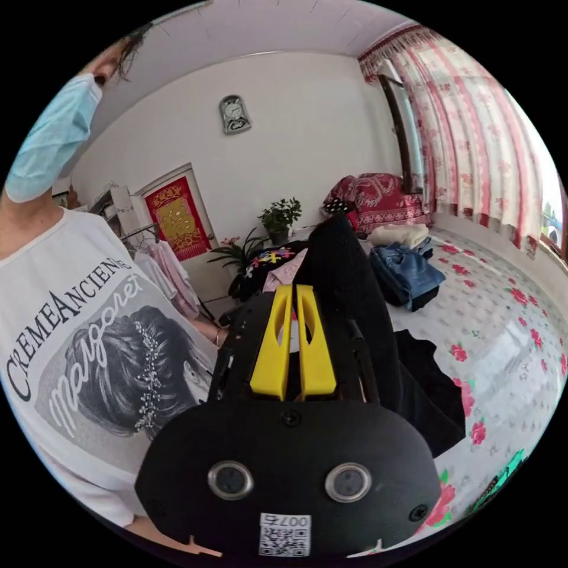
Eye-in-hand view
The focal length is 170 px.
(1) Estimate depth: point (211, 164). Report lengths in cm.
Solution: Depth: 156.7 centimeters.
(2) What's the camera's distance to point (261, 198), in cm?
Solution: Roughly 187.5 centimeters.
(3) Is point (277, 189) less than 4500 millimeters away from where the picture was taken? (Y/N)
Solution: Y.
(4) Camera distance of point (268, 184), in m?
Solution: About 1.798 meters.
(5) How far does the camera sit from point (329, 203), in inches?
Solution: I'd estimate 72.2 inches.
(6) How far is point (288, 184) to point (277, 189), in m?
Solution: Estimated: 0.147 meters.
